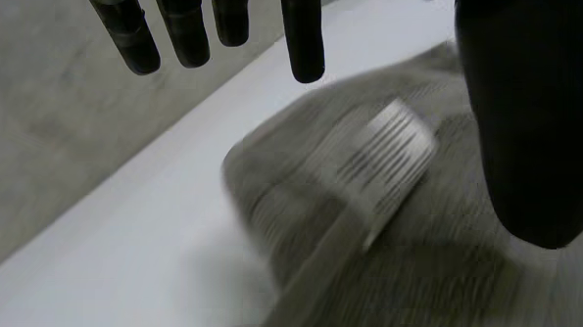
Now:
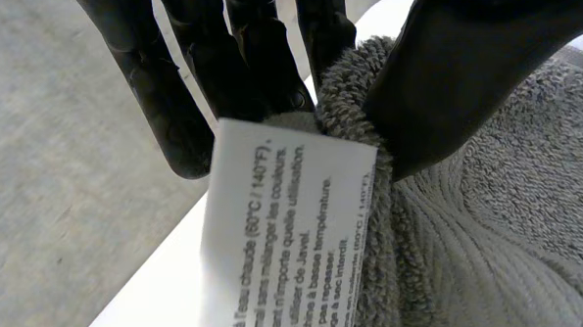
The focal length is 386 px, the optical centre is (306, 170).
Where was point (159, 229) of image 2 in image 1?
[21, 231]
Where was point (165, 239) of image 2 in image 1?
[29, 243]
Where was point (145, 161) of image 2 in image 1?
[11, 145]
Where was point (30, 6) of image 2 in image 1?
out of view
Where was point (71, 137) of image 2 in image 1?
out of view
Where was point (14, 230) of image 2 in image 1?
out of view
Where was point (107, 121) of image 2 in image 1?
out of view
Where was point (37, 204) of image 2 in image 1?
out of view
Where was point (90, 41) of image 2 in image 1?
out of view
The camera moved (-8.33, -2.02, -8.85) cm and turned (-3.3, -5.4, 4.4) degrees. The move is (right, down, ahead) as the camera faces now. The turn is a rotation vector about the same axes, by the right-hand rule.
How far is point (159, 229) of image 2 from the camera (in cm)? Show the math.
Match in image 1: (21, 231)
Lens distortion: small
With the camera's turn undone = (21, 231) rotated by (3.3, 5.4, -4.4) degrees = (80, 224)
Disparity in x = 80 - 159 = -79 px
Pixels from centre = 80 - 306 = -226 px
Depth = (focal length * move right - pixels from centre * move ahead) / disparity = (386 * (-8.33) - (-226) * (-8.85)) / (-79) = (-3215.38 - 2000.1) / (-79) = -5215.48 / (-79) = 66.0 cm
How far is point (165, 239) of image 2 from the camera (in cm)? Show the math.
Match in image 1: (29, 243)
Lens distortion: small
With the camera's turn undone = (29, 243) rotated by (3.3, 5.4, -4.4) degrees = (88, 235)
Disparity in x = 88 - 165 = -77 px
Pixels from centre = 88 - 306 = -218 px
Depth = (focal length * move right - pixels from centre * move ahead) / disparity = (386 * (-8.33) - (-218) * (-8.85)) / (-77) = (-3215.38 - 1929.3) / (-77) = -5144.68 / (-77) = 66.8 cm
